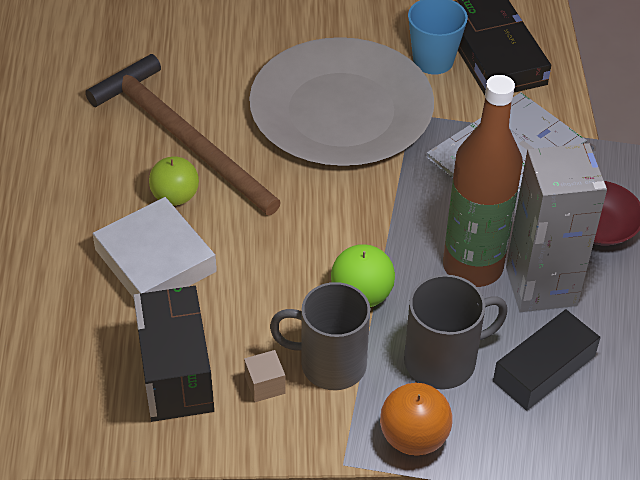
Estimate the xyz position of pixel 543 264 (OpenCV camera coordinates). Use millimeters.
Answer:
(258, 28, 1561)

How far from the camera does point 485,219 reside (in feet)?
5.104

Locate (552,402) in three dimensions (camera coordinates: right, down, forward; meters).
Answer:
(0.266, 0.186, 1.543)

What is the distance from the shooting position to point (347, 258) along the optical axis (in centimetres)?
159.2

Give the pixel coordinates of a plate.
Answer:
[341,101]

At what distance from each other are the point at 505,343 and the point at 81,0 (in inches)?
33.23

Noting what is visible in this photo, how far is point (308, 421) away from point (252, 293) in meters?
0.196

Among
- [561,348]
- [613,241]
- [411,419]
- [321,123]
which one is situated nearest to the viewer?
[411,419]

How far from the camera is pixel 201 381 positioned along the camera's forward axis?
1.479m

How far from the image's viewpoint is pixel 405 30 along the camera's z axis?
6.428 ft

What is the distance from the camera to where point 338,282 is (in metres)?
1.521

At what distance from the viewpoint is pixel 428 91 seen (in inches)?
72.60

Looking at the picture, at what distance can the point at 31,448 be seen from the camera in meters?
1.497

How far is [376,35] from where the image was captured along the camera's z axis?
6.402 ft

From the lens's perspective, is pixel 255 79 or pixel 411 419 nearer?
pixel 411 419

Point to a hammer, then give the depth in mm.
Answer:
[180,128], 1790 mm

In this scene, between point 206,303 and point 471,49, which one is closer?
point 206,303

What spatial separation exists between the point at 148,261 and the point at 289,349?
20.4cm

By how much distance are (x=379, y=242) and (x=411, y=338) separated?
209mm
